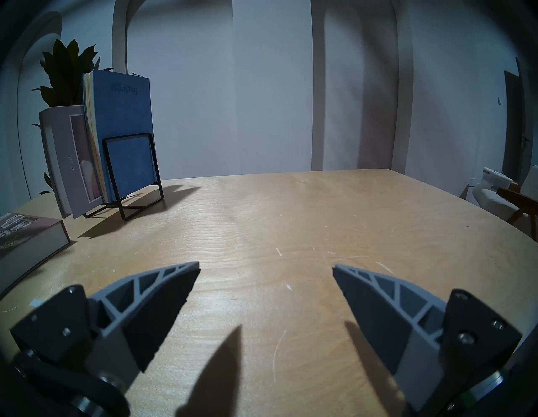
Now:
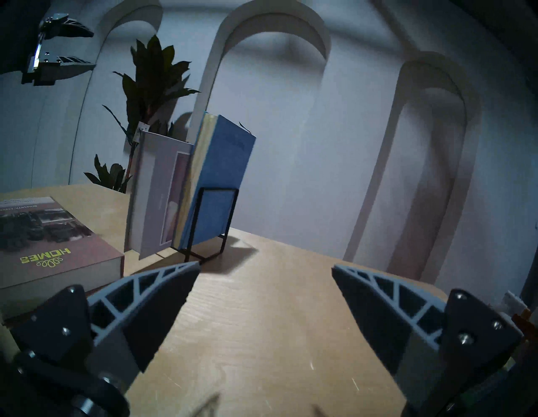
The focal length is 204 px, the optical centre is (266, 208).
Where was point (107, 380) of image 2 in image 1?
on the gripper
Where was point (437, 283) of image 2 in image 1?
[406, 175]
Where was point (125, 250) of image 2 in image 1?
[63, 216]
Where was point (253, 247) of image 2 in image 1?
[196, 187]
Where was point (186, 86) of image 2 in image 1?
[99, 68]
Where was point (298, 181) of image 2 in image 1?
[244, 120]
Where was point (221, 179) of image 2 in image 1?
[124, 127]
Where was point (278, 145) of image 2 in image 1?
[212, 91]
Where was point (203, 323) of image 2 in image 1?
[138, 247]
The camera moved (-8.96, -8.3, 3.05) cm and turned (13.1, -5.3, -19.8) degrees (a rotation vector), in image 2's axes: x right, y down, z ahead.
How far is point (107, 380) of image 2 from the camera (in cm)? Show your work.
In image 1: it moves with the camera, so can't triangulate
Depth: about 4.8 cm
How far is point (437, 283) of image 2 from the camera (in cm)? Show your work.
In image 1: (406, 175)
Lens distortion: too large to triangulate
Depth: about 137.5 cm
